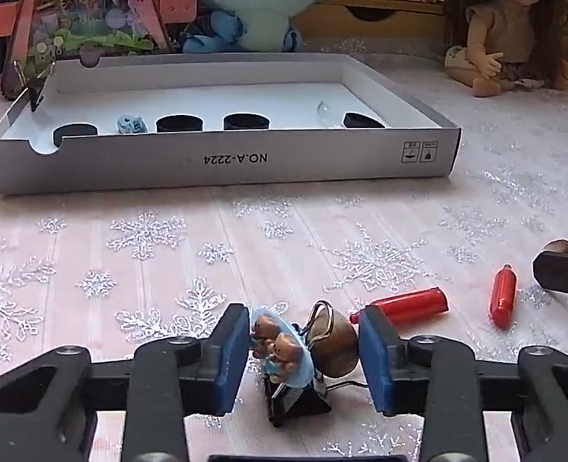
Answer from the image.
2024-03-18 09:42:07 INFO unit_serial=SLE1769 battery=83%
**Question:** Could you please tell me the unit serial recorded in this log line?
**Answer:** The unit serial is SLE1769.

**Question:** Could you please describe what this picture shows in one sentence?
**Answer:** A black and blue gripper is around a small light-blue item with brown bear shapes and a brown rounded object, on a pale snowflake-patterned cloth with red objects and a shallow white box nearby.

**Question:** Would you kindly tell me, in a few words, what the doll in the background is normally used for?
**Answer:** Children's play

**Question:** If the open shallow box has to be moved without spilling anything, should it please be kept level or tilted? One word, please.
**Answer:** Level

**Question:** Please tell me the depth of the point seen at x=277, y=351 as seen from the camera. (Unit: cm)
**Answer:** roughly 14 cm

